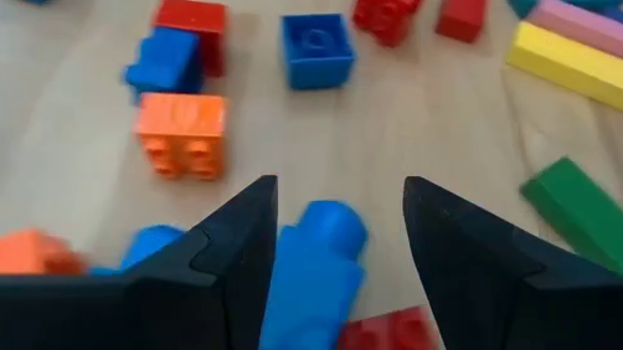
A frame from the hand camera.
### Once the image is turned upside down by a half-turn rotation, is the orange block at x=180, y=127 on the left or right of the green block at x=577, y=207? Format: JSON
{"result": "right"}

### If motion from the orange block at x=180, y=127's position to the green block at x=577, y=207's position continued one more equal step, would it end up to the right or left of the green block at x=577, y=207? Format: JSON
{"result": "right"}

